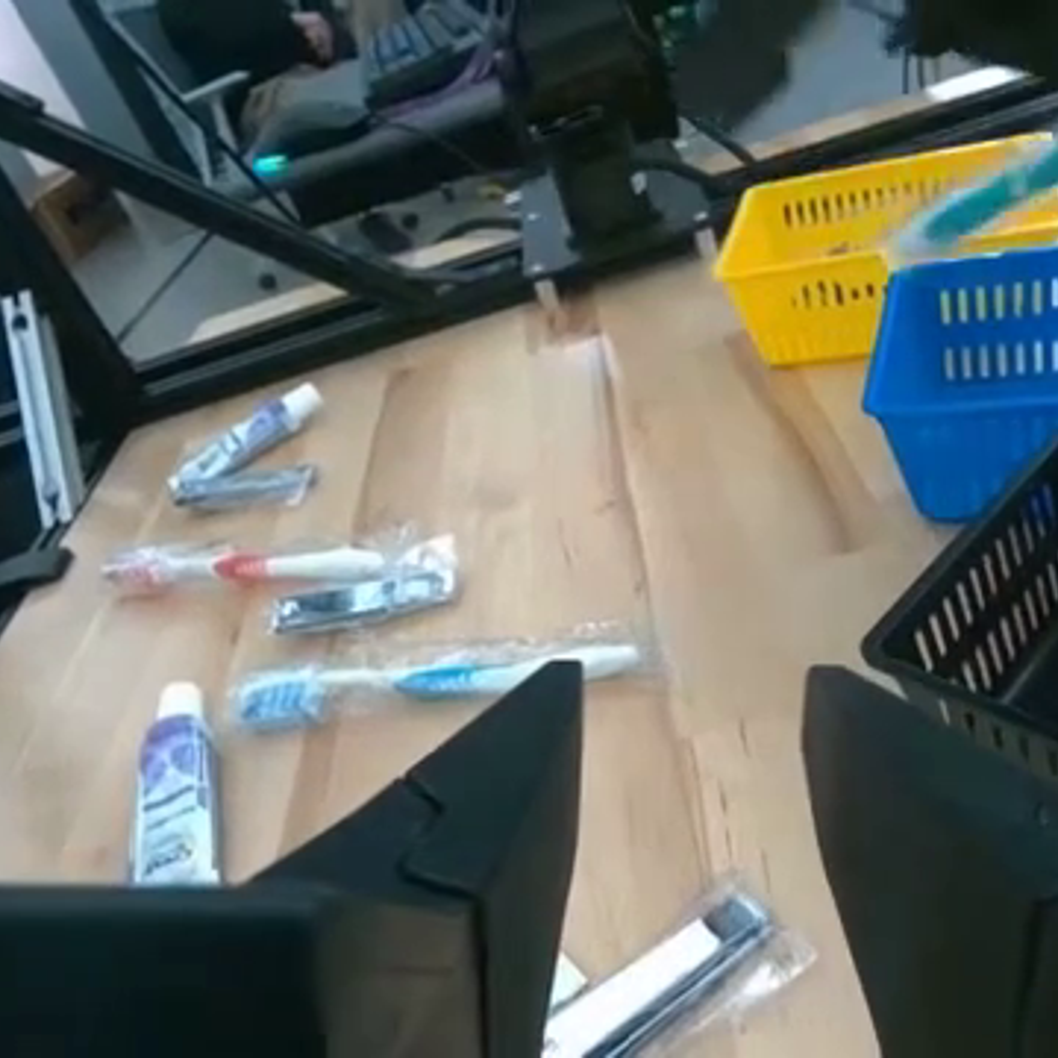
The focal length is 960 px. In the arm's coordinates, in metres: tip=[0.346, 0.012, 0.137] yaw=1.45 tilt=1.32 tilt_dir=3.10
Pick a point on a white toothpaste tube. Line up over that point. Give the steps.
White toothpaste tube: at (174, 812)
Going straight down, the gripper lands: below the image
Gap right in the image ≈ -0.211 m
Gap up in the image ≈ 0.133 m
Image right, in the arm's axes = (cos(yaw), sin(yaw)) = (cos(1.45), sin(1.45)) = (0.121, 0.993)
Image up, in the arm's axes = (-sin(yaw), cos(yaw)) = (-0.993, 0.121)
Move = gap right × image right + gap up × image up = -0.211 × (0.121, 0.993) + 0.133 × (-0.993, 0.121) = (-0.158, -0.193) m
Goal = tip + move = (0.346, 0.012) + (-0.158, -0.193) = (0.188, -0.181) m
Length of the move = √((-0.158)² + (-0.193)²) = 0.249 m
Lined up before the move (within 0.02 m)? 0.249 ≥ 0.02, so no
